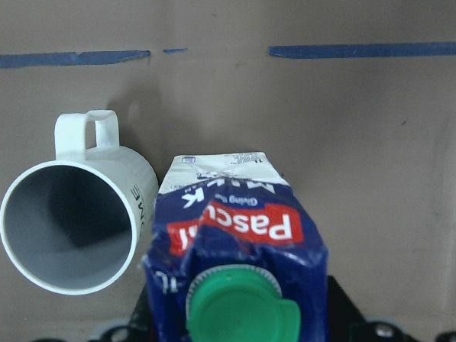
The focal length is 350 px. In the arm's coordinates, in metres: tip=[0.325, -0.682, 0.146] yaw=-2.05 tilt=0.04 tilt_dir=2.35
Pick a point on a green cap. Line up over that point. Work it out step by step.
Green cap: pixel (237, 310)
Where the gripper would land: (230, 210)
Error right in the picture ≈ -0.003 m
Error up in the picture ≈ 0.020 m (measured in the arm's xy plane; from this camera angle, the point appears below the landing spot)
Picture right, in the arm's axes = (cos(yaw), sin(yaw)) = (cos(-2.05), sin(-2.05)) = (-0.461, -0.887)
Picture up, in the arm's axes = (-sin(yaw), cos(yaw)) = (0.887, -0.461)
Move = error right × picture right + error up × picture up = -0.003 × (-0.461, -0.887) + 0.020 × (0.887, -0.461) = (0.019, -0.007) m
Target = tip + move = (0.325, -0.682) + (0.019, -0.007) = (0.344, -0.689) m
Length of the move = √(0.019² + (-0.007)²) = 0.02025 m
Lined up to begin with (within 0.02 m)? 0.02025 ≥ 0.02, so no
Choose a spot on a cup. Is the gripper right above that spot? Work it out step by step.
Cup: pixel (76, 211)
Where the gripper would land: (230, 210)
Error right in the picture ≈ -0.128 m
Error up in the picture ≈ 0.005 m
Picture right, in the arm's axes = (cos(yaw), sin(yaw)) = (cos(-2.05), sin(-2.05)) = (-0.461, -0.887)
Picture up, in the arm's axes = (-sin(yaw), cos(yaw)) = (0.887, -0.461)
Move = error right × picture right + error up × picture up = -0.128 × (-0.461, -0.887) + 0.005 × (0.887, -0.461) = (0.063, 0.111) m
Target = tip + move = (0.325, -0.682) + (0.063, 0.111) = (0.388, -0.571) m
Length of the move = √(0.063² + 0.111²) = 0.128 m
Lined up (within 0.02 m)? 0.128 ≥ 0.02, so no
